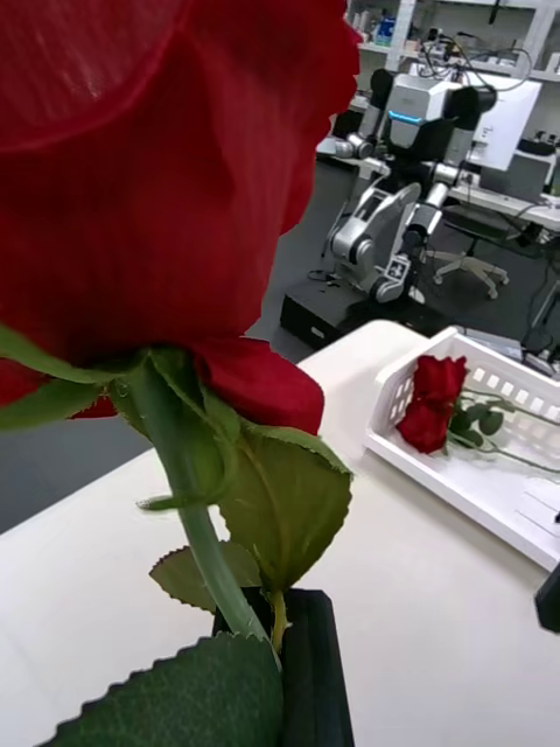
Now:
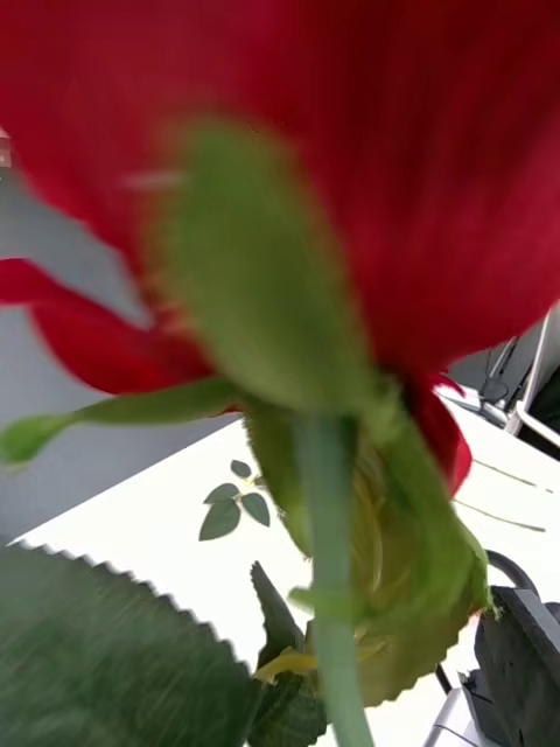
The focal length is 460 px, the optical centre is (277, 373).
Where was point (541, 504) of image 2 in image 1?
out of view
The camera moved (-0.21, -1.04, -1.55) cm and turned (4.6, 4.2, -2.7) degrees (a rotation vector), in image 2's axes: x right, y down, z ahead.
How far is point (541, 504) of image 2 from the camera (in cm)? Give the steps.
In image 1: out of view, so can't triangulate
Depth ≈ 75.6 cm
